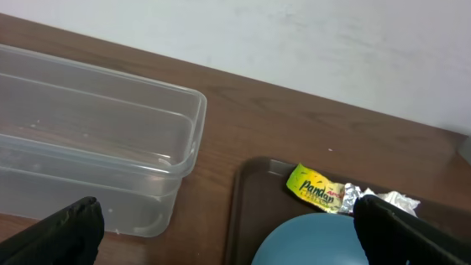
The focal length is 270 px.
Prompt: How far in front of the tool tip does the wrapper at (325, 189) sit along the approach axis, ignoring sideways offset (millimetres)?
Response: approximately 188 millimetres

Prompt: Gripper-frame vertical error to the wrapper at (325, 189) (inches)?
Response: 6.2 inches down

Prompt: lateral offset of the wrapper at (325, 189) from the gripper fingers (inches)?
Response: 4.8 inches right

